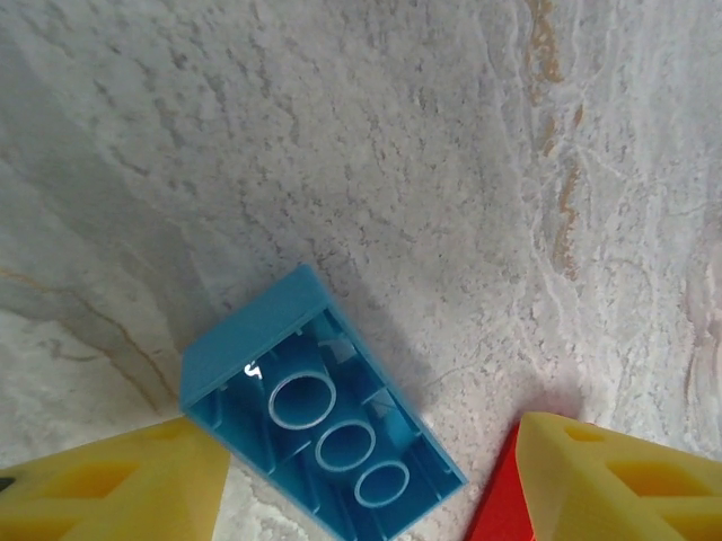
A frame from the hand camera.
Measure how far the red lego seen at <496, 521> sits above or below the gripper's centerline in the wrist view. down: 6.3 centimeters
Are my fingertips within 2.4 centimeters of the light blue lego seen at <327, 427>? yep
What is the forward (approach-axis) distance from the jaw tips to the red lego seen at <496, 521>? 2.5 centimeters
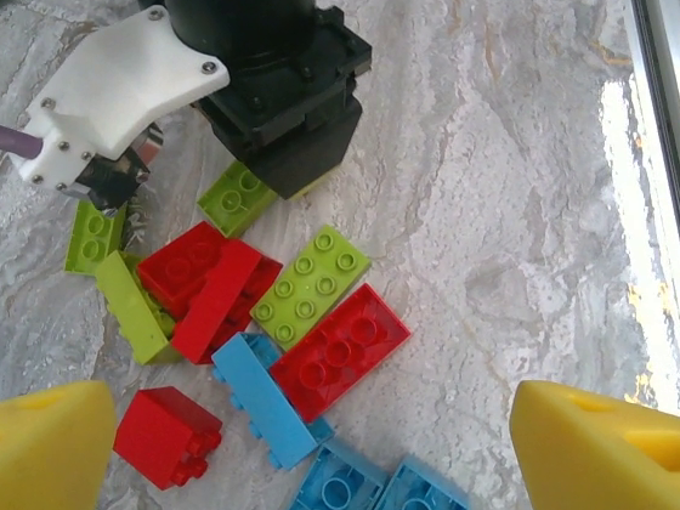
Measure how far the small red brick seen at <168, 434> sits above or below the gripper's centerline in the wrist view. down: 11.7 centimeters
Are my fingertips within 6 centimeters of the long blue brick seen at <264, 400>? nope
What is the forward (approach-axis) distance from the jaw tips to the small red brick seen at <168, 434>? 9.5 centimeters
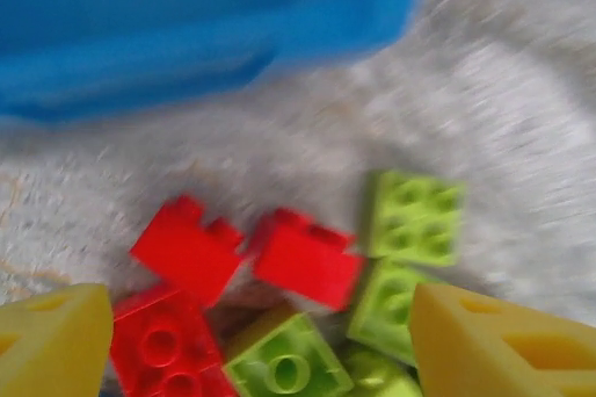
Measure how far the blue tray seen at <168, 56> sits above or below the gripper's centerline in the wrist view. up: 3.9 centimeters
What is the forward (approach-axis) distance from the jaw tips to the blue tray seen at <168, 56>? 4.9 centimeters
